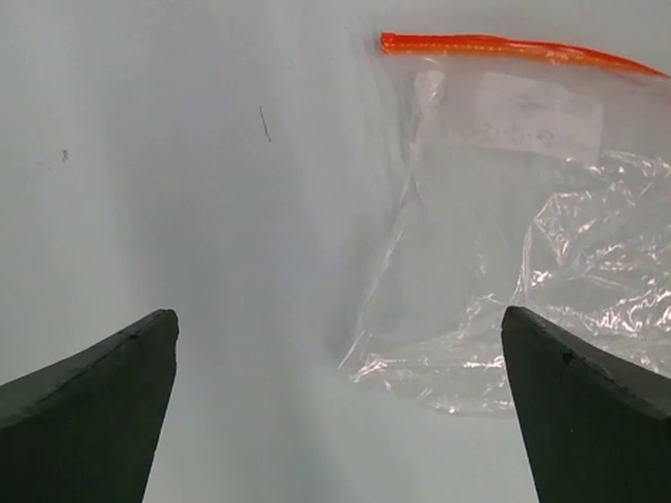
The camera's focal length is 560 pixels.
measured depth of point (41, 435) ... 0.083m
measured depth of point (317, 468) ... 0.382m
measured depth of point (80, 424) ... 0.095m
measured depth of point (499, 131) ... 0.382m
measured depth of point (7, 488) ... 0.075m
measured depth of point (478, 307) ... 0.383m
